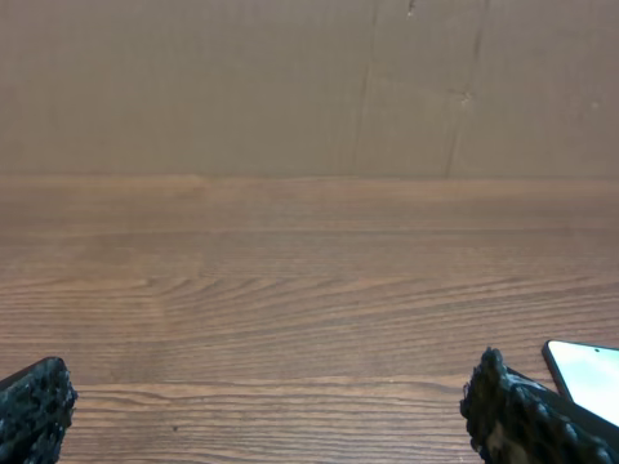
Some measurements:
Tell me the distance between the camera and point x=217, y=302. Measure in centimetres.
Answer:
37.1
the depth at point x=263, y=331 in centimetres?
Answer:
34.4
i need the depth for point x=27, y=277
Measure in centimetres.
Answer:
37.8
ok so point x=419, y=285 and point x=539, y=155, which one is further away from the camera in this shot
Answer:
point x=539, y=155
